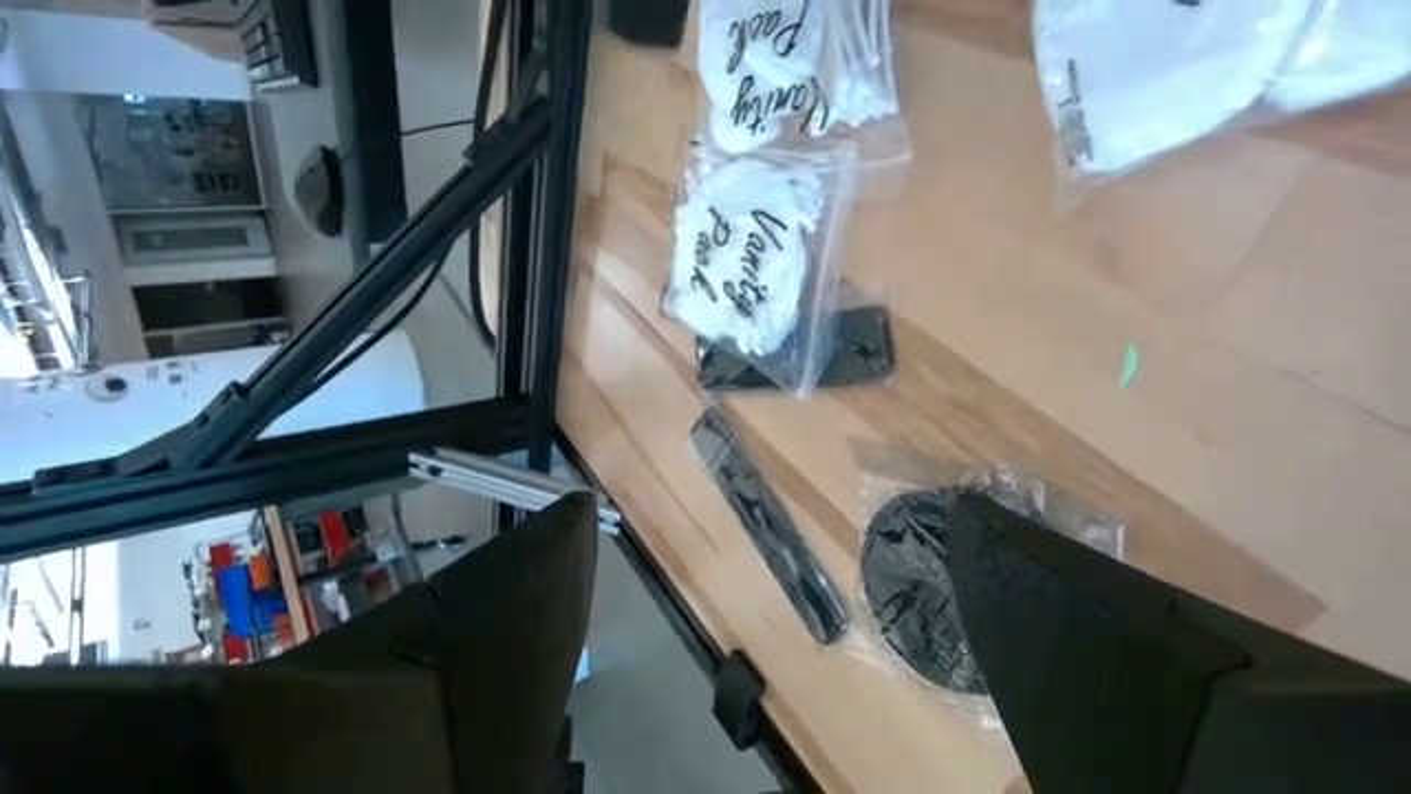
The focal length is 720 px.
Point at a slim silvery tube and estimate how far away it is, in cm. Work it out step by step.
Location: (770, 530)
Edge pixels: (699, 417), (839, 636)
Apparent size = √((839 − 699)² + (636 − 417)²) = 260 px
Real size ≈ 12.7 cm
Depth = focal length × real size ÷ apparent size = 720 × 12.7 ÷ 260 = 35.2 cm
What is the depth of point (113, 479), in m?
0.397
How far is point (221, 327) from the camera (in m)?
4.702
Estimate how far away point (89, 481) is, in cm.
39.2
